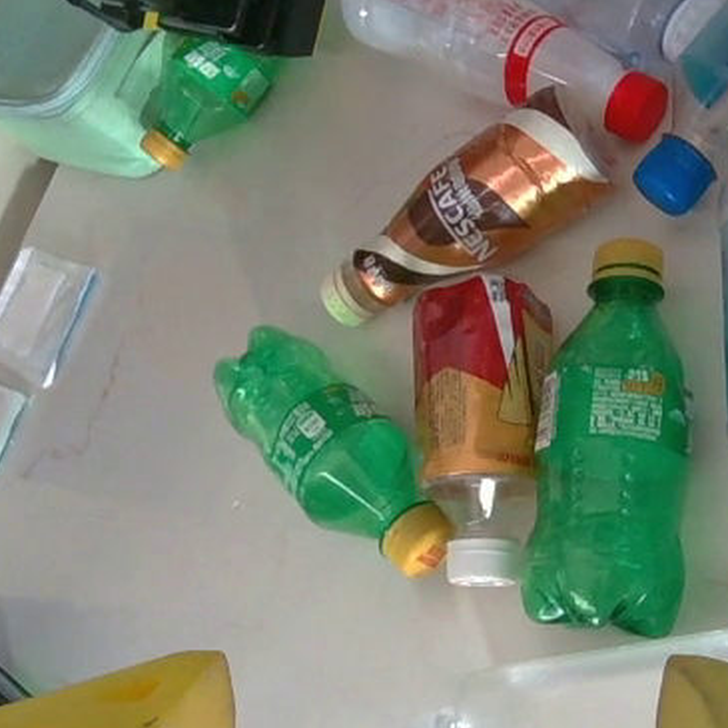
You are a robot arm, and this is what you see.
If the centre marker had to be moved to sit on the red cap @ <641, 96>, should the marker go right or left?
Answer:
right
If objects in the photo were listed from top to bottom, which of the red cap @ <641, 96> or the yellow cap @ <413, 541> would come earlier?
Answer:
the red cap
If a cursor moved straight across the picture from right to left, would it pass the yellow cap @ <413, 541> before the red cap @ <641, 96>?
Answer:
no
In a smallest-to-largest lineup, would putting the red cap @ <641, 96> after the green bottle @ <613, 431> be a mistake?
Answer:
yes
If this photo were mirrored by mistake, on which side of the green bottle @ <613, 431> would the yellow cap @ <413, 541> appear, right or left?
Answer:
right
Viewing this photo on a small screen that starts at the top and scrolls down, which of the yellow cap @ <413, 541> or the green bottle @ <613, 431> comes into view last?
Answer:
the yellow cap
